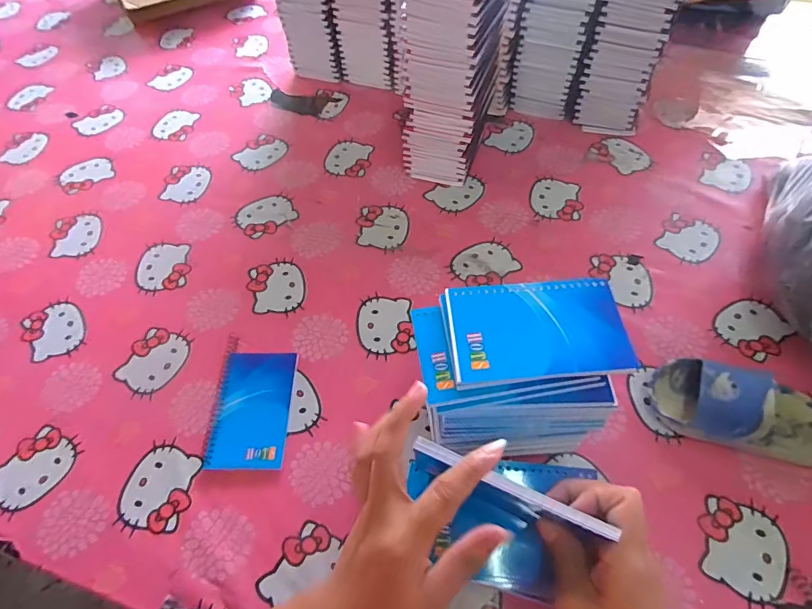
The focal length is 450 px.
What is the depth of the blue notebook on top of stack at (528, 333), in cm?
35.1
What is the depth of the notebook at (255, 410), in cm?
49.6
